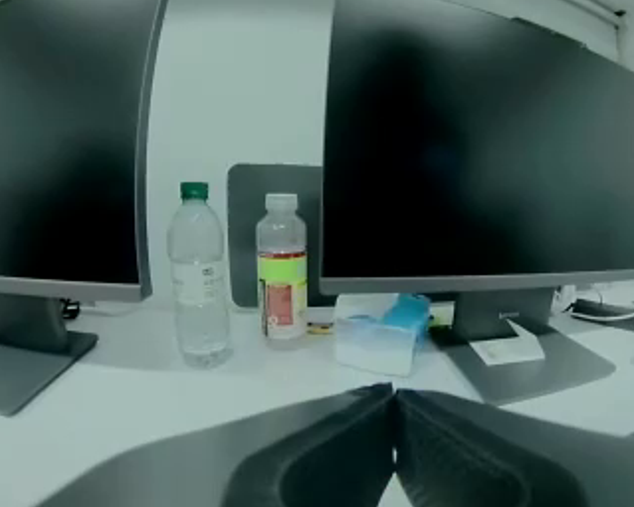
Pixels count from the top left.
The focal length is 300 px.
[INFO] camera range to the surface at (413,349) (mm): 310
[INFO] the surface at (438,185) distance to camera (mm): 266
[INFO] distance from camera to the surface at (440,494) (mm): 69
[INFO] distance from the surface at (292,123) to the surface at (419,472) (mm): 739
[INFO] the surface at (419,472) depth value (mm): 82
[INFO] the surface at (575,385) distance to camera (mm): 246
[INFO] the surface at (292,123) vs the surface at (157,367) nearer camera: surface at (157,367)
